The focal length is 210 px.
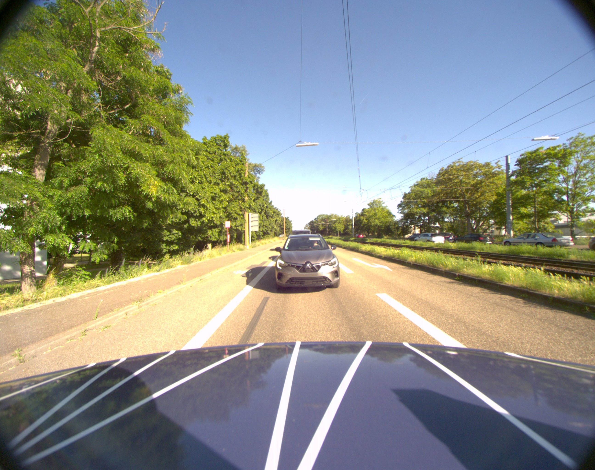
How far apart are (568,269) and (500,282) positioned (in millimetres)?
7504

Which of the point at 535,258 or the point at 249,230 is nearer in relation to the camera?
the point at 535,258

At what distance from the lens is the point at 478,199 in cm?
3464

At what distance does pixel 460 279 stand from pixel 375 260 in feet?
20.9

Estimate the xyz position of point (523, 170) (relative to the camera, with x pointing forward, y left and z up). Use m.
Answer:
(23.65, -25.41, 7.51)

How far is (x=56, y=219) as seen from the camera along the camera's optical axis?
19.8 ft

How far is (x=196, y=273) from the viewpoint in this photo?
9709 mm

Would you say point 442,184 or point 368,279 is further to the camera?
point 442,184

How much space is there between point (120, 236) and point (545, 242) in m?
29.6

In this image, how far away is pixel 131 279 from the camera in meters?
8.05

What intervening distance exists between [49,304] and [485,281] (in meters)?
11.7

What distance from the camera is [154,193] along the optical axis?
5.67 meters

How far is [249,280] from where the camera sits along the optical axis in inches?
316

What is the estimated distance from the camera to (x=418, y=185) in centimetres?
4432

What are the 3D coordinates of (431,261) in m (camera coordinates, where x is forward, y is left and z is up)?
(8.14, -5.18, -0.96)

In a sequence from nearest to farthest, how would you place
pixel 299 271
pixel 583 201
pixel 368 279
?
pixel 299 271, pixel 368 279, pixel 583 201

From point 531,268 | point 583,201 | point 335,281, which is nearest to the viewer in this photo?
point 335,281

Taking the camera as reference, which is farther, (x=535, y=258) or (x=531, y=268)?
(x=535, y=258)

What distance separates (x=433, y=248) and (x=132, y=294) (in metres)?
22.2

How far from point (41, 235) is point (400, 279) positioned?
11056 millimetres

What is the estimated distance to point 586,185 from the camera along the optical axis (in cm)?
2427

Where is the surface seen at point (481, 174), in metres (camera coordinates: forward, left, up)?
(28.89, -25.31, 8.68)

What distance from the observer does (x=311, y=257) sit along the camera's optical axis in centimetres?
588
